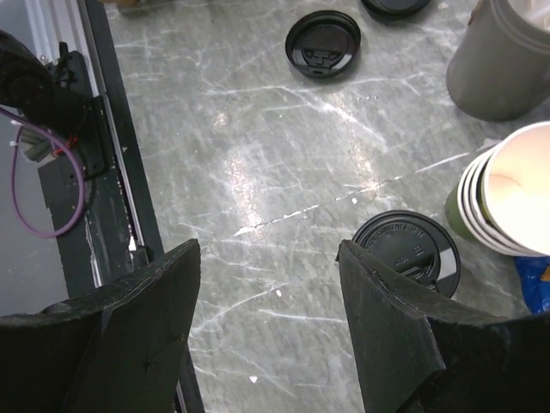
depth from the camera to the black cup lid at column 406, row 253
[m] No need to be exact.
0.27 meters
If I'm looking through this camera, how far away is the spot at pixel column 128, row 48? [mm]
499 millimeters
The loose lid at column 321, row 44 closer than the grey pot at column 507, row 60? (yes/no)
No
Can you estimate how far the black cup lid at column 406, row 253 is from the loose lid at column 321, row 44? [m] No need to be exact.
0.29 meters
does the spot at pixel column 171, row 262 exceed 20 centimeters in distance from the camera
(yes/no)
No
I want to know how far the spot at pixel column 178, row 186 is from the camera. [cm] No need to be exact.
45 centimeters
